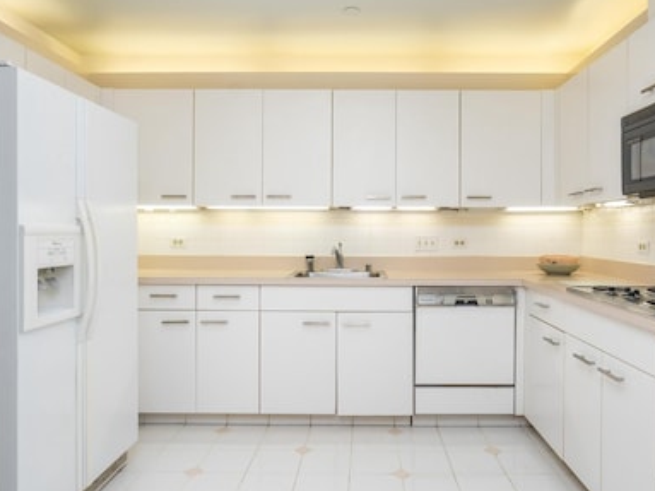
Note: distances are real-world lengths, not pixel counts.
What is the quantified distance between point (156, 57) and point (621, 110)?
10.2 feet

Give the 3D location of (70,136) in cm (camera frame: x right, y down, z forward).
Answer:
(-103, -45, 208)

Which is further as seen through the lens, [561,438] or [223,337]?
[223,337]

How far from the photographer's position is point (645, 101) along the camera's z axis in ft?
6.95

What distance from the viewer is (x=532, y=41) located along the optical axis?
328 cm

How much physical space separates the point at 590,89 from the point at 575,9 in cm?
52

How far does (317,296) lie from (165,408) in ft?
3.85

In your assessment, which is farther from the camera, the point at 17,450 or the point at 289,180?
the point at 289,180

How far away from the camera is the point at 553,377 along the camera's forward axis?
2563 millimetres

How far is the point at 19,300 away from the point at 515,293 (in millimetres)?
2581

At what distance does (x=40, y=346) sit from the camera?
193cm

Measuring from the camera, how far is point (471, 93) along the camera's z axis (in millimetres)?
3304

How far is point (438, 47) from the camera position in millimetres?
3377

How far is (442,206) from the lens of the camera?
3.35 metres

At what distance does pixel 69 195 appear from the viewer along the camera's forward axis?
208cm

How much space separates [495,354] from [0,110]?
9.07 ft

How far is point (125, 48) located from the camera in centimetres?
358

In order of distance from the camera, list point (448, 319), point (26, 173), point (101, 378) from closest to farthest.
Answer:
point (26, 173) < point (101, 378) < point (448, 319)

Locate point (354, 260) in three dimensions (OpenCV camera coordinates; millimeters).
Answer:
(210, 109, 3641)

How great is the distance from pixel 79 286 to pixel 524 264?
285 centimetres

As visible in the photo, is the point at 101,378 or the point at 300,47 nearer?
the point at 101,378

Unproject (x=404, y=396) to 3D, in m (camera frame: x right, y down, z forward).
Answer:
(0.49, 0.93, 3.10)

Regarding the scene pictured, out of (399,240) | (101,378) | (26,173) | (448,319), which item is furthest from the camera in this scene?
(399,240)
